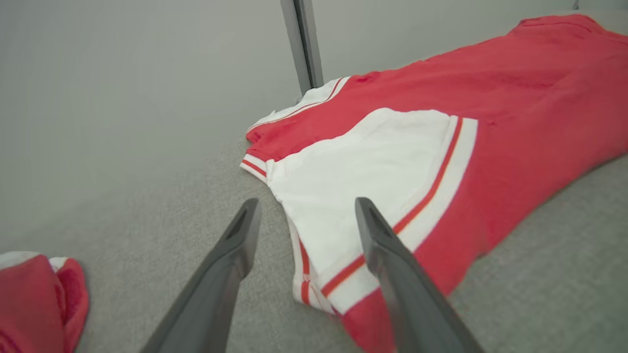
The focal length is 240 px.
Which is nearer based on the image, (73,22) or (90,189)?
(73,22)

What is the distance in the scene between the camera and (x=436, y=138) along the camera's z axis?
6.46 inches

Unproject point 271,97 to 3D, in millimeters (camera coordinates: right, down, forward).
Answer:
(-102, -222, 578)

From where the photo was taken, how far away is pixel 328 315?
0.367 feet

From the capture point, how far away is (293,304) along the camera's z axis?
0.118 meters

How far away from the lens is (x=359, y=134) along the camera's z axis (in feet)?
0.636

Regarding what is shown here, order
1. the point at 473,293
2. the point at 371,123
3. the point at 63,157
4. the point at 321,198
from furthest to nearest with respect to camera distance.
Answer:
the point at 63,157
the point at 371,123
the point at 321,198
the point at 473,293

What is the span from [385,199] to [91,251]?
0.227 meters

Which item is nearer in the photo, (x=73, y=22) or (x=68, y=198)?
(x=73, y=22)

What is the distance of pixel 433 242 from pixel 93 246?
246 millimetres

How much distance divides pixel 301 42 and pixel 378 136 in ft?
1.517

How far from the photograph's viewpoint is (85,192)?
0.526 metres

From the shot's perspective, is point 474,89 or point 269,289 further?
point 474,89

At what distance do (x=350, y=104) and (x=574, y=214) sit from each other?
0.195m

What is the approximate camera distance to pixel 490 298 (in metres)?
0.103

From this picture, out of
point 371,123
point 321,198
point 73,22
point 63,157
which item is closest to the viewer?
point 321,198

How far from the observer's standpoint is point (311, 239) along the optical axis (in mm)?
127

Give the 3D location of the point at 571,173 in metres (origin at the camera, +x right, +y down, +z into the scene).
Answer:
(0.153, -0.009, 0.132)

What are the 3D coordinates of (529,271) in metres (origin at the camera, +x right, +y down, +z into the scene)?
(0.102, 0.040, 0.107)

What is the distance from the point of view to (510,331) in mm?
93

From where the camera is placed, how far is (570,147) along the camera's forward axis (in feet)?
0.455

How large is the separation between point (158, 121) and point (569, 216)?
634mm

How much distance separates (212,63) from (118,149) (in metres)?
0.281
